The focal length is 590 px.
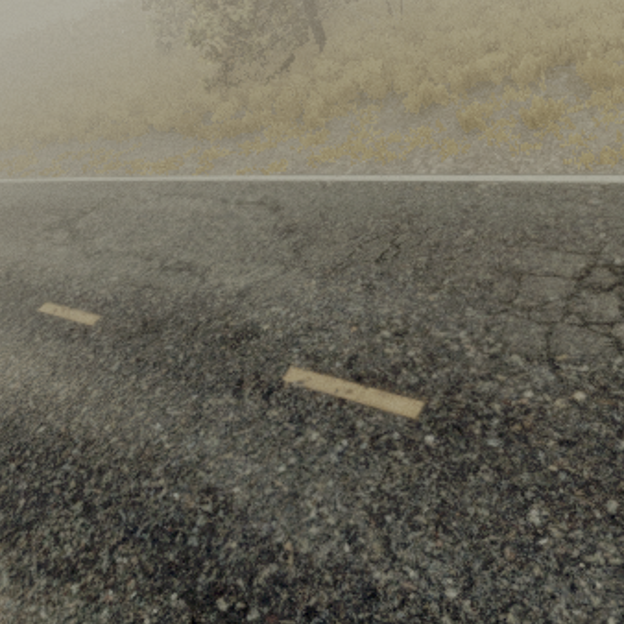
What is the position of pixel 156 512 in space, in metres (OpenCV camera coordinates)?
(-1.37, 1.69, 5.54)

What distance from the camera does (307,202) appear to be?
868cm

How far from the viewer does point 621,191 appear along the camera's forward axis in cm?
635

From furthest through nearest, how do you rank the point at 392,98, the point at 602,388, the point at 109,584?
the point at 392,98 → the point at 109,584 → the point at 602,388

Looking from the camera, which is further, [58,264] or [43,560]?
[58,264]

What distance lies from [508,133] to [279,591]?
21.9 ft

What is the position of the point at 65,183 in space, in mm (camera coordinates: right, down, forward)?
(-5795, -3084, 13617)

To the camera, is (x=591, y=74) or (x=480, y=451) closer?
(x=480, y=451)

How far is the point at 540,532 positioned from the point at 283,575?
1.84 metres

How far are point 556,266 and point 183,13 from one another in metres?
19.0

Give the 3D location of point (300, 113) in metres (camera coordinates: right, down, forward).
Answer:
(-0.25, -4.23, 11.95)

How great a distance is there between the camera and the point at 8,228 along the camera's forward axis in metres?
12.5

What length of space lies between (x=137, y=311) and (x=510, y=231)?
4882mm

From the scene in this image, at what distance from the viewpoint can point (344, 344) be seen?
6108 millimetres

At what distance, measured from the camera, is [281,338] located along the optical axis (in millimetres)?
6529

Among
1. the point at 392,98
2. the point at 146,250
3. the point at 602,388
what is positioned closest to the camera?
the point at 602,388

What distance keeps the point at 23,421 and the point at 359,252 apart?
4434 mm

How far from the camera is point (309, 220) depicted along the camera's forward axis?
27.0 feet

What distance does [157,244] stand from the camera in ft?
30.6

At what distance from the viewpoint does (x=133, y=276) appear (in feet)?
28.9

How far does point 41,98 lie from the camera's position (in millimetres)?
23113

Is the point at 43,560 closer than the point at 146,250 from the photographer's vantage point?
Yes

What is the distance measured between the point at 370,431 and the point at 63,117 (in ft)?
60.9
